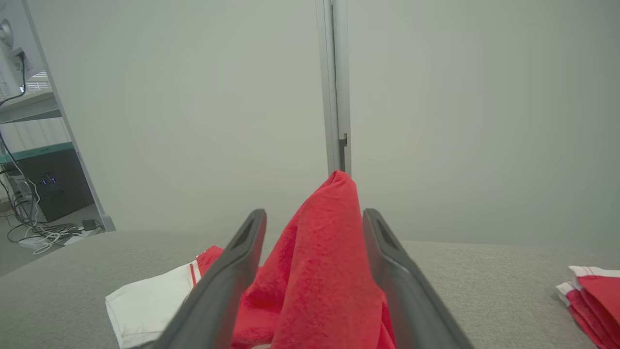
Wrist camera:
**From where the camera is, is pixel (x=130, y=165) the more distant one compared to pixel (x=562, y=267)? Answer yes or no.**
Yes.

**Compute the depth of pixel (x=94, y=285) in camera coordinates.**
32.4 centimeters.

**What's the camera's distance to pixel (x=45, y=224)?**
141.1 centimeters.

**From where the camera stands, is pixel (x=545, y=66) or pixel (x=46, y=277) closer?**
Pixel (x=46, y=277).

